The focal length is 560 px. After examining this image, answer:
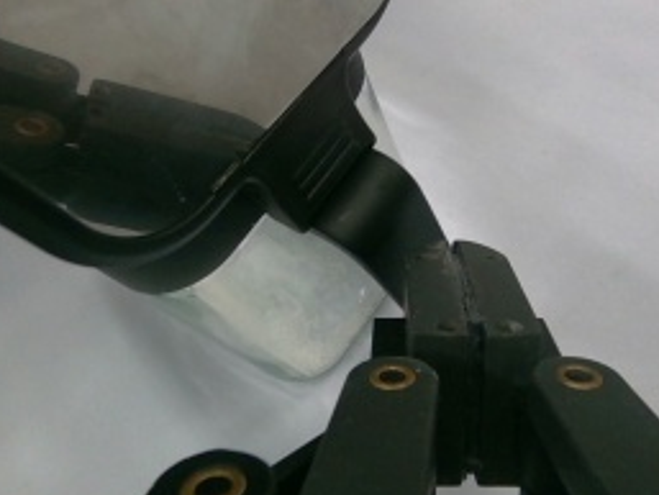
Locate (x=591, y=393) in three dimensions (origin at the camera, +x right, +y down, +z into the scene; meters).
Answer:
(0.032, 0.018, 0.064)

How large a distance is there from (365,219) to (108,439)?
14.2cm

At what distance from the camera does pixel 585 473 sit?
52 millimetres

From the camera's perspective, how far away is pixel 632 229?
15.1cm

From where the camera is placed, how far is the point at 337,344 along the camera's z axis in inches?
6.49

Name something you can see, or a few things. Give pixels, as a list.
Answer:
- see-through panel [183,32]

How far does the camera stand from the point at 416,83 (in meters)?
0.214

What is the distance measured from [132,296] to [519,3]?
7.34 inches

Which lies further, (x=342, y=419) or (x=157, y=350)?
(x=157, y=350)

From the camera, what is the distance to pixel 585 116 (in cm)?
17.6

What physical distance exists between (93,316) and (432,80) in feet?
0.508

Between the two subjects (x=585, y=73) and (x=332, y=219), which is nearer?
(x=332, y=219)

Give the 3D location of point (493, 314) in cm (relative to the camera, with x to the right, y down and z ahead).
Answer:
(2.5, 1.0, 8.1)

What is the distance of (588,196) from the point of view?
0.162 meters

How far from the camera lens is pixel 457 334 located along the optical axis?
0.076 meters

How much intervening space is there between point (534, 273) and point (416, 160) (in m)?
0.062

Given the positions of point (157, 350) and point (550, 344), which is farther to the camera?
point (157, 350)

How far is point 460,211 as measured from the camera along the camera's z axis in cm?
17.8
